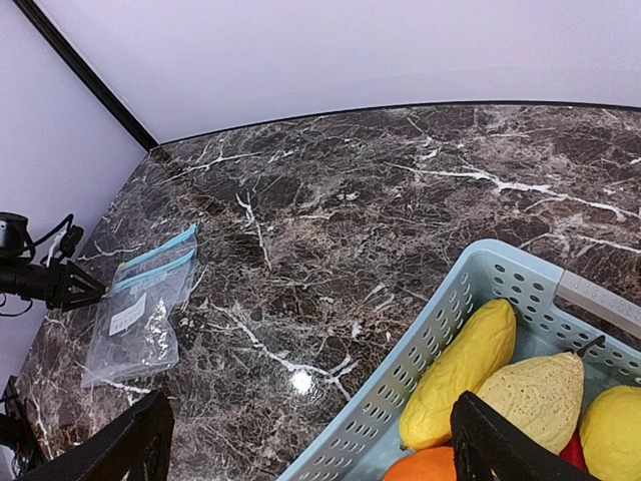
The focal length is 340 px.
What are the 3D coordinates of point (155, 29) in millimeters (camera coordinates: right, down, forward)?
(-291, -396, 514)

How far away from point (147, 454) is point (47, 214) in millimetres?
825

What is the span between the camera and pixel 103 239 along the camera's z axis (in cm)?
65.9

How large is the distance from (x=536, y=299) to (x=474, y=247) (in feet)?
0.188

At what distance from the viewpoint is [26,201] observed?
0.602 meters

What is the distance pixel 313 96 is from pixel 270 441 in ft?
1.637

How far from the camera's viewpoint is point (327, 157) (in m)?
0.460

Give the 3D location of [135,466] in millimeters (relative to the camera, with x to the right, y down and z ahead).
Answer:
(-50, 64, 74)

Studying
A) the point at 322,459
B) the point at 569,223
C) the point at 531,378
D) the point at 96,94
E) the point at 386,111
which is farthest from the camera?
the point at 96,94

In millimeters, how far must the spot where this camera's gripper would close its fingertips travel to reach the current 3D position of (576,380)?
158

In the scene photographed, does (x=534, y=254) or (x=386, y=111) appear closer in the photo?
(x=534, y=254)

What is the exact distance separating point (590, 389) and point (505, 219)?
0.174 meters

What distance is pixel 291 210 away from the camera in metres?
0.429

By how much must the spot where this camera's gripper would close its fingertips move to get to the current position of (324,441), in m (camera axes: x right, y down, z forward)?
(0.007, 0.063, 0.082)

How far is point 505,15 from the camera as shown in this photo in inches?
11.84

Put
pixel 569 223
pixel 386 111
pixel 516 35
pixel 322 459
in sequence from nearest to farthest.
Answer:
1. pixel 322 459
2. pixel 569 223
3. pixel 516 35
4. pixel 386 111

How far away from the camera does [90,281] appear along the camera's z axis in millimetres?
476

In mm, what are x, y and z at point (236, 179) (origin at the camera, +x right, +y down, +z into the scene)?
(-118, -97, 531)

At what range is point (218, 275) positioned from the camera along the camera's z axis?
422mm

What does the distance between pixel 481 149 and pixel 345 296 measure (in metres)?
0.227

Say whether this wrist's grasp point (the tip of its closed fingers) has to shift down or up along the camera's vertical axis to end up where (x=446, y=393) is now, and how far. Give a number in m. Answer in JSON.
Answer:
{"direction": "down", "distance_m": 0.044}

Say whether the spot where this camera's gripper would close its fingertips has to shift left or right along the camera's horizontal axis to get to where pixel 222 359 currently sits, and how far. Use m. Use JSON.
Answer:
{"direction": "left", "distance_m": 0.095}

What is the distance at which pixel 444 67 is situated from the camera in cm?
40.1

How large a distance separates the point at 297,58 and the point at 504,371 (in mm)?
496

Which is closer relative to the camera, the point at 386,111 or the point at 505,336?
the point at 505,336

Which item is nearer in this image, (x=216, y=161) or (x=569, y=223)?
(x=569, y=223)

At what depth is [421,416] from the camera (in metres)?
0.193
